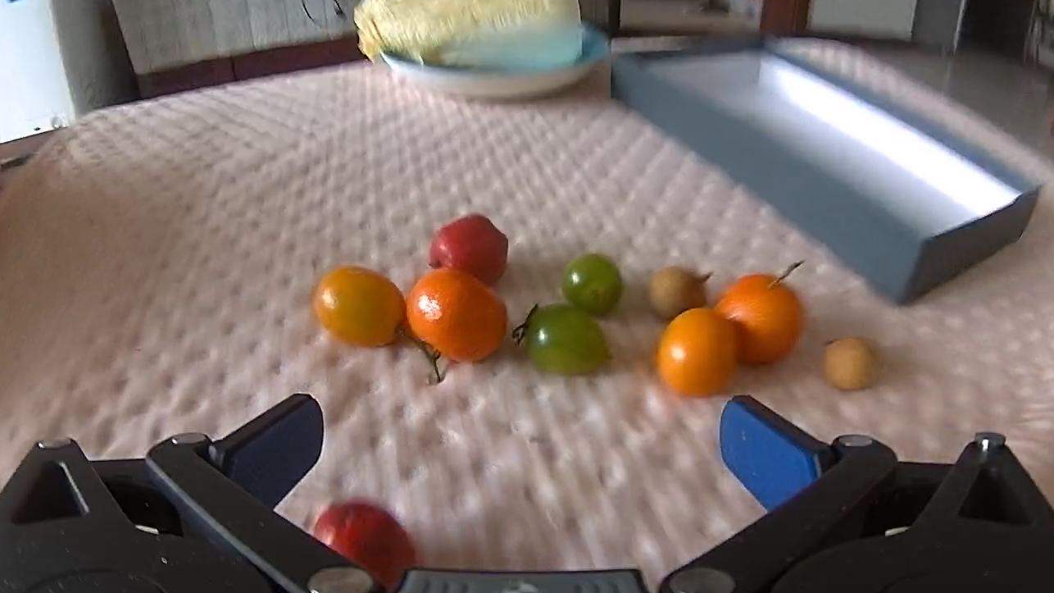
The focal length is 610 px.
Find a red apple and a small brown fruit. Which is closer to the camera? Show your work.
Red apple: at (472, 245), depth ~ 26.5 cm
Small brown fruit: at (850, 360), depth ~ 21.5 cm
Depths: 21.5 < 26.5
Answer: small brown fruit
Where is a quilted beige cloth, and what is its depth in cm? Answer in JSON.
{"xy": [130, 297], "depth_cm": 26.5}
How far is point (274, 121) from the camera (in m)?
0.45
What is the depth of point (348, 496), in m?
0.18
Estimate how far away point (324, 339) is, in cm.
24.7
